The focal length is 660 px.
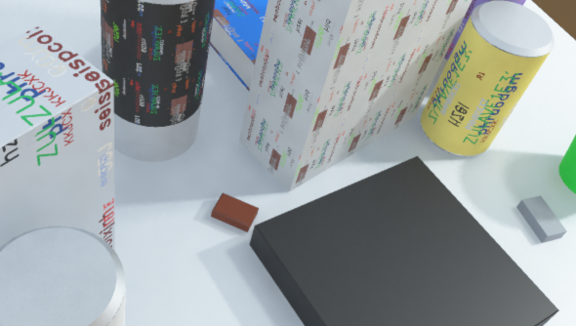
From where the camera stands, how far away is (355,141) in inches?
21.32

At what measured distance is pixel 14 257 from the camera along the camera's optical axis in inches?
11.91

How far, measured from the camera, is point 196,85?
0.474 m

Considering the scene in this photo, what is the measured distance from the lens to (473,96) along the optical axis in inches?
20.82

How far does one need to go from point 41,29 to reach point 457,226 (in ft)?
1.049

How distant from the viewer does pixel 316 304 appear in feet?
1.405

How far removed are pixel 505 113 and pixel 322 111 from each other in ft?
0.575

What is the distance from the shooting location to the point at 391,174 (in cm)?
51.6

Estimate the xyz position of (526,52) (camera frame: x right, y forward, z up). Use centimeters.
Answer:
(17.6, 49.3, 8.2)

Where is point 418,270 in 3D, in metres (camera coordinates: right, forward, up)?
(0.091, 0.462, -0.075)

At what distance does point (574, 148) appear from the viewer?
566 mm

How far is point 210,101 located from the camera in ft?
1.858
